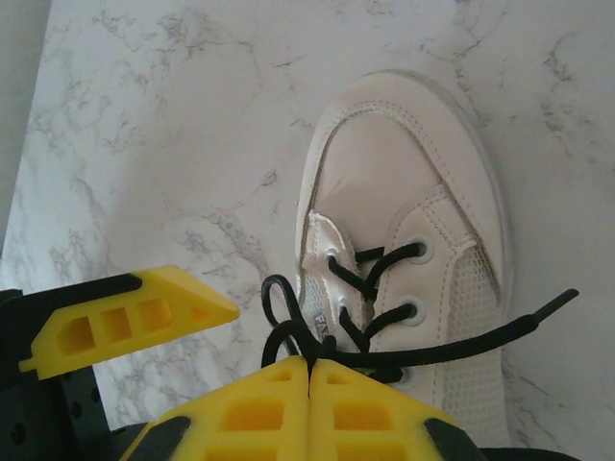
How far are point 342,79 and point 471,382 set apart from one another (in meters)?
0.16

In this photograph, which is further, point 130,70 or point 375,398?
point 130,70

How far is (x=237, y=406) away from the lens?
0.233ft

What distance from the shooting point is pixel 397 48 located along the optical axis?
0.614ft

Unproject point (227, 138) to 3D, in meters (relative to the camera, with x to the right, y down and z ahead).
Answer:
(-0.055, -0.065, 0.259)

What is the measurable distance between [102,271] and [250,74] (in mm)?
234

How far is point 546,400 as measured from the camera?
140 mm

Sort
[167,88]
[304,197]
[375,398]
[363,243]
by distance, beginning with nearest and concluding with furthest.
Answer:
1. [375,398]
2. [363,243]
3. [304,197]
4. [167,88]

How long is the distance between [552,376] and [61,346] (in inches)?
6.70

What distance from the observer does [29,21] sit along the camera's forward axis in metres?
0.53

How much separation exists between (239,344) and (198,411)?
0.584ft

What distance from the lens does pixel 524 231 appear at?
0.15 metres

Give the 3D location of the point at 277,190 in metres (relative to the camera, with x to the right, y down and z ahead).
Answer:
(-0.018, -0.026, 0.229)

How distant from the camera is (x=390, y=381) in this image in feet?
0.37

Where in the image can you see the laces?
(481, 344)

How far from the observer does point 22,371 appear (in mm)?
112

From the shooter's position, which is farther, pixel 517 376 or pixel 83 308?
pixel 517 376

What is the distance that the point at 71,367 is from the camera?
116 millimetres
